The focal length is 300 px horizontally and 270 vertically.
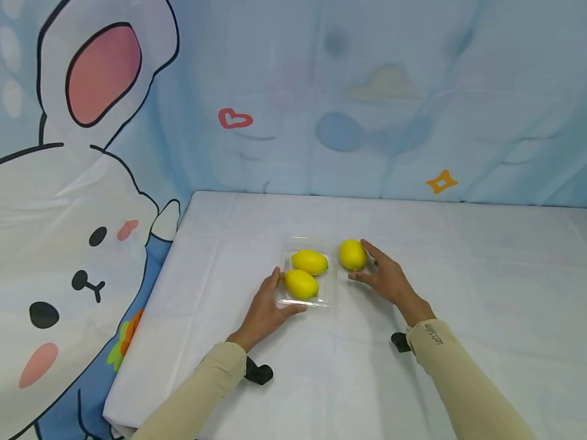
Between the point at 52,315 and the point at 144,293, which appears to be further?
the point at 144,293

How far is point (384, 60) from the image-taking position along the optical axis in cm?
50.1

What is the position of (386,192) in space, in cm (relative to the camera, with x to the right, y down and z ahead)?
(23.7, -7.8, 80.9)

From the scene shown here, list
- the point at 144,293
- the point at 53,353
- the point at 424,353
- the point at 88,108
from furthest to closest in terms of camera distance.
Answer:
1. the point at 144,293
2. the point at 424,353
3. the point at 88,108
4. the point at 53,353

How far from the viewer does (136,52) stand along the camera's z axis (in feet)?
1.51

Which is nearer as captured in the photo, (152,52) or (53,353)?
(53,353)

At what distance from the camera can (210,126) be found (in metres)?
0.62

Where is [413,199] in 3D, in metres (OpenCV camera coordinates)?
(0.306, -0.058, 0.813)

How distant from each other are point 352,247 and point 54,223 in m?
0.53

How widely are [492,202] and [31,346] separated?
3.176 feet

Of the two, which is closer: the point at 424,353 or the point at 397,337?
the point at 424,353

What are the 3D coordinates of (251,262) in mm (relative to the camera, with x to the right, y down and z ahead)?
(-98, 110, 688)

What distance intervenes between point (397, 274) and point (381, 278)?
28 millimetres

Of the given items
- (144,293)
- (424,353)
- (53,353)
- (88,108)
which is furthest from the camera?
(144,293)

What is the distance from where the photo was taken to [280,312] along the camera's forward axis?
1.788 feet

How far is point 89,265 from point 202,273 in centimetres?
25.2

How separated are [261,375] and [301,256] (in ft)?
0.84

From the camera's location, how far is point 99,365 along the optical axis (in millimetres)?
472

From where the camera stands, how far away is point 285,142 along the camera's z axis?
0.66 meters

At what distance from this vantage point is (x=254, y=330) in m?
0.51

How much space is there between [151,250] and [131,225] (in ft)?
0.34

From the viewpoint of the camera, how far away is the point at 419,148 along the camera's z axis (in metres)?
0.66

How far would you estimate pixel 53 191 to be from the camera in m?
0.36
